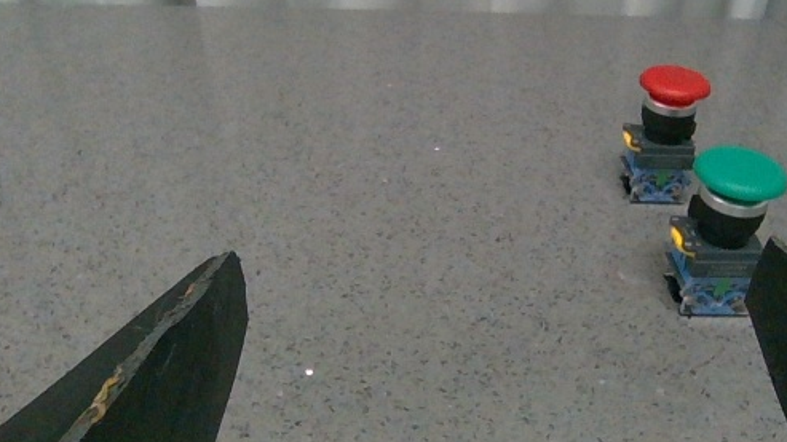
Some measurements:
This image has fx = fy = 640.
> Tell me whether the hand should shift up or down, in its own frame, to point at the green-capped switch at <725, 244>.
You'd move down.
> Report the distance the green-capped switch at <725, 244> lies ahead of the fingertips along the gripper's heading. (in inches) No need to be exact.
That'd be 5 inches.
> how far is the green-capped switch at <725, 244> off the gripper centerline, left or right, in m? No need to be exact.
0.12 meters to the right, roughly.
